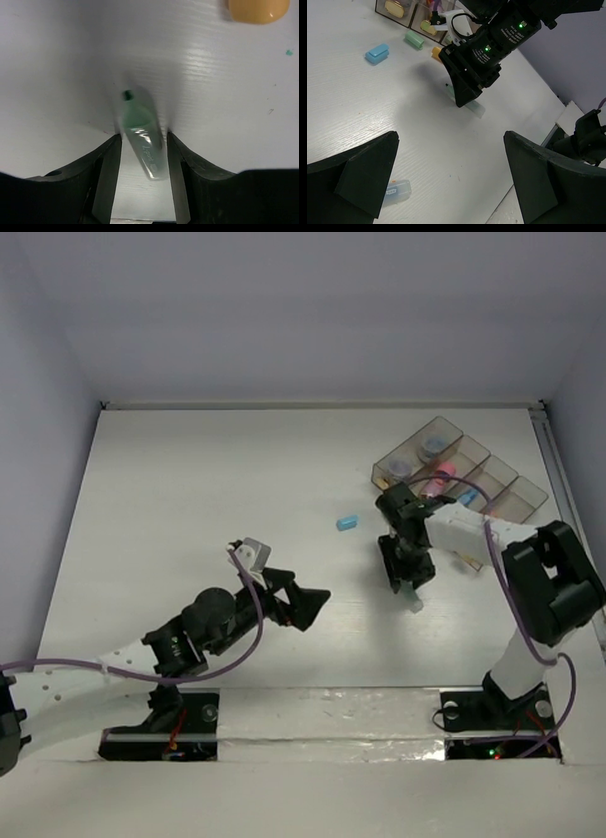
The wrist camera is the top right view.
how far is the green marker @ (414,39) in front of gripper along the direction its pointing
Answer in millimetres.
289 mm

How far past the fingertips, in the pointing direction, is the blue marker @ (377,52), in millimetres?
209 mm

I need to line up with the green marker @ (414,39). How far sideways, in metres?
left: 0.087 m

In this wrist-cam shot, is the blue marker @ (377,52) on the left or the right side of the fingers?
left

